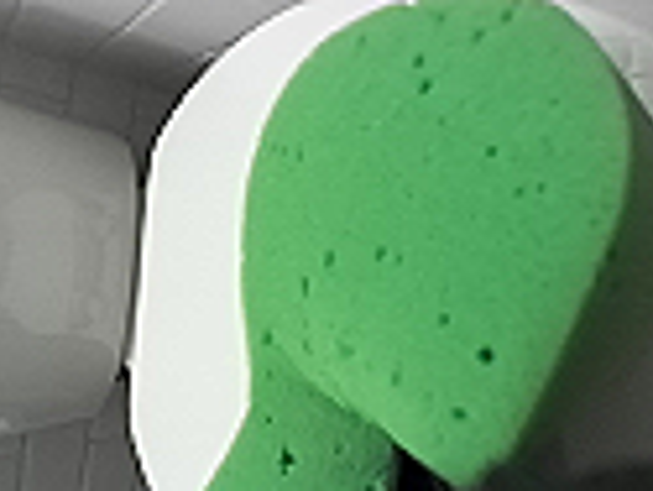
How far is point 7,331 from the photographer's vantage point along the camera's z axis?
40.0 centimetres

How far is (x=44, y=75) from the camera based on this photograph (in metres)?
0.622

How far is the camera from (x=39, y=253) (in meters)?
0.408

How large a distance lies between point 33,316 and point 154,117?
39.5 centimetres

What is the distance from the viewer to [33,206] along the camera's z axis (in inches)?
16.13

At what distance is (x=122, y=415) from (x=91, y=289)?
14.37 inches

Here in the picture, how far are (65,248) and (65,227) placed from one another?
0.75 inches

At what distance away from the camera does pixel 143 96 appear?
27.51 inches

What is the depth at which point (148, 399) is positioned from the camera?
41.3cm

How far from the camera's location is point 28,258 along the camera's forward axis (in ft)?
1.322

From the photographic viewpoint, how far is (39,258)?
0.408 metres

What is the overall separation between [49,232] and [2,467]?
0.421m

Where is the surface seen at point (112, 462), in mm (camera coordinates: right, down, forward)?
(-327, 333, 719)

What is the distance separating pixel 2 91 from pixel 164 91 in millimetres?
197

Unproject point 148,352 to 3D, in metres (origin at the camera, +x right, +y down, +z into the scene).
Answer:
(-0.158, 0.096, 0.418)

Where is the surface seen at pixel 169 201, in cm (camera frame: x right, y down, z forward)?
(-13.7, -3.9, 41.1)

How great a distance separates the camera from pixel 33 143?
0.418 metres
